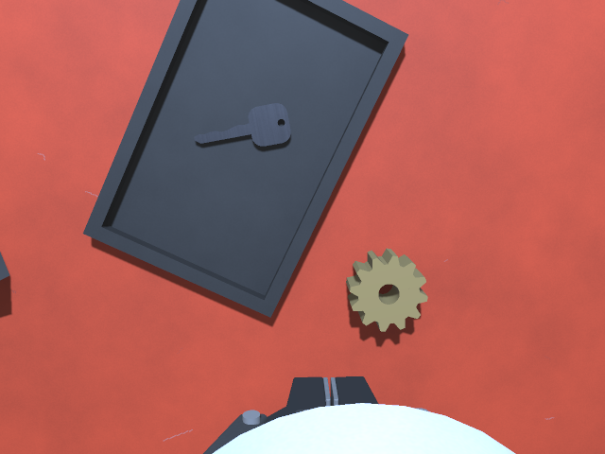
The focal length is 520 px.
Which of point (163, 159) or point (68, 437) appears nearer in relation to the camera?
point (163, 159)

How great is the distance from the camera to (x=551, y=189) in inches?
11.70

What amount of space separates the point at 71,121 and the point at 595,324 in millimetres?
326

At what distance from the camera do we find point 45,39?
277 millimetres

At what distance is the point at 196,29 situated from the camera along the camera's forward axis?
27.5 centimetres

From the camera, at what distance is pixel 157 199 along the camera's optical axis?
0.952ft

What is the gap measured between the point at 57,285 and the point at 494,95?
27.1 cm

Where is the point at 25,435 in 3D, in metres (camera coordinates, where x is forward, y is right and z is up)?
(0.316, -0.169, -0.127)

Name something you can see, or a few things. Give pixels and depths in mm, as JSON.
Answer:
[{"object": "gear", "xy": [392, 300], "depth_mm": 291}, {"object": "tray", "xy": [238, 185], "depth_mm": 290}, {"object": "key", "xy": [257, 127], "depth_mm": 281}]

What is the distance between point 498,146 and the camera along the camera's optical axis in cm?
29.2

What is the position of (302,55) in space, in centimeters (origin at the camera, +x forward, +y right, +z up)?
(27.9, 0.0, 9.2)

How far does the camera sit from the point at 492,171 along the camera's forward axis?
0.967ft

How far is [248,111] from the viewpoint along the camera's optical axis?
0.28 meters

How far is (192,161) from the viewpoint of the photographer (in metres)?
0.29

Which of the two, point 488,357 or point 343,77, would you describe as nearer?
point 343,77

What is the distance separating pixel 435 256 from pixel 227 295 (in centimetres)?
12.2

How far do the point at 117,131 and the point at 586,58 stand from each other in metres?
0.26
